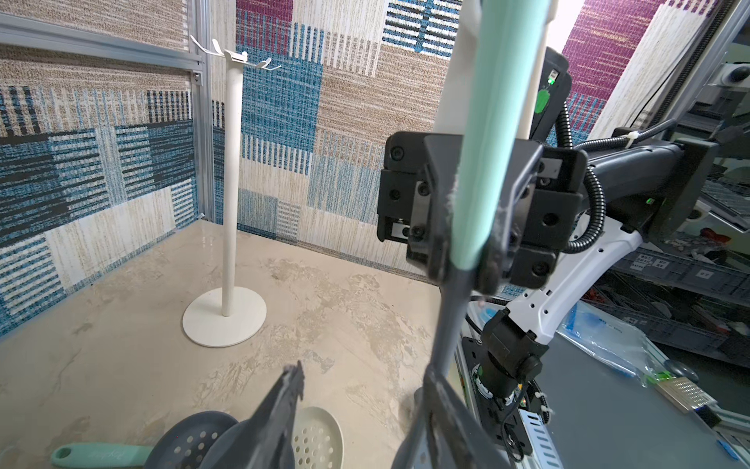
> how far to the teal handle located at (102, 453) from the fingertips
Estimated at 39.4 centimetres.
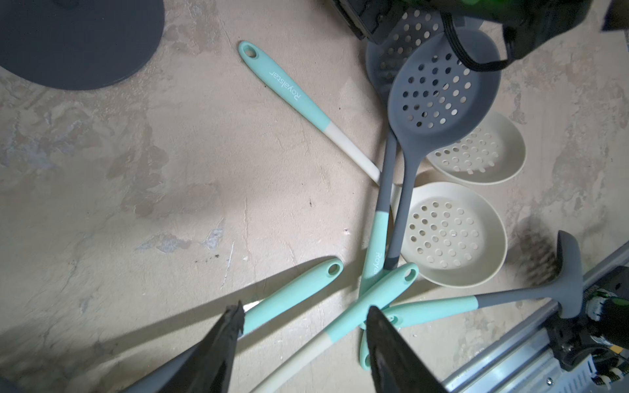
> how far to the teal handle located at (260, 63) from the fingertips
Estimated at 20.1 centimetres.
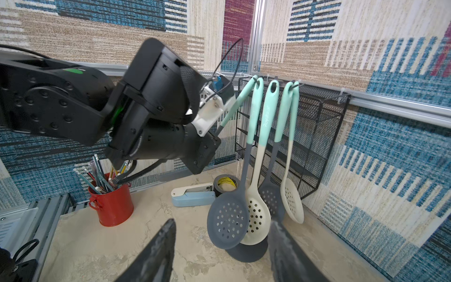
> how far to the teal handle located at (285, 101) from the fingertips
Estimated at 23.5 centimetres.
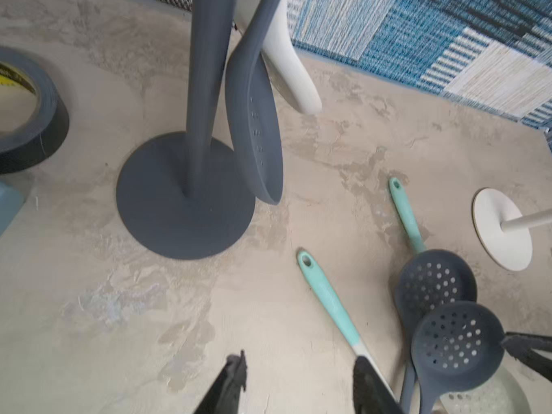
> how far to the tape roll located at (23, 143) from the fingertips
Estimated at 28.7 centimetres.
